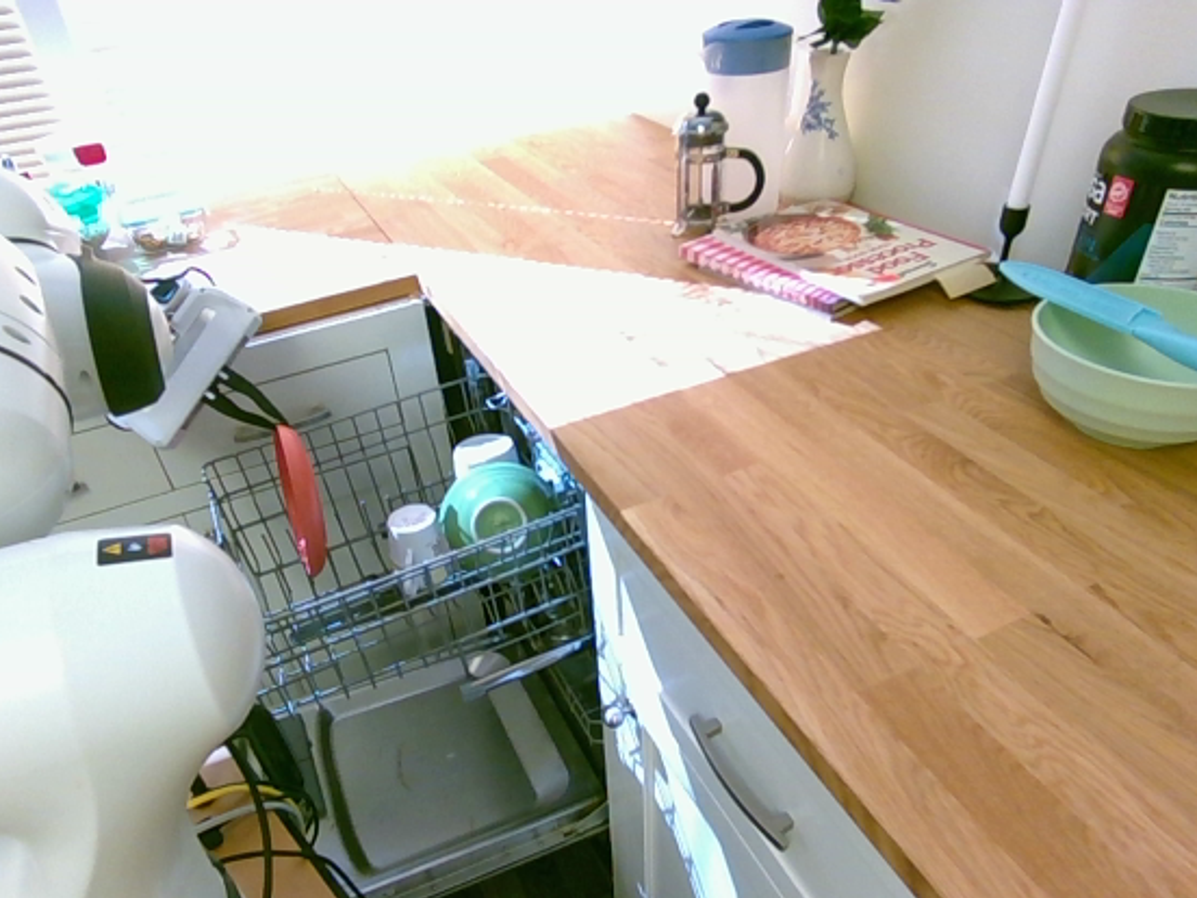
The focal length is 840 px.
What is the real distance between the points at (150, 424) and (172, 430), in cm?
2.5
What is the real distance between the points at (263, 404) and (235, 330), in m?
0.09
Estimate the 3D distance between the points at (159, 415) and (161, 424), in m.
0.01
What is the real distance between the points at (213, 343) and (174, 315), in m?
0.05
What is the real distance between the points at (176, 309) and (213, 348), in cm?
5.7
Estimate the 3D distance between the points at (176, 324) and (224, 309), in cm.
5.6
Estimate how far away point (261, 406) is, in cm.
99.4
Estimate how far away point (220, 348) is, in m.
0.98
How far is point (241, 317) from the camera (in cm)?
98.1
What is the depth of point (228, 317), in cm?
98.0
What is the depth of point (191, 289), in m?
0.97
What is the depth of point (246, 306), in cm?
98.1
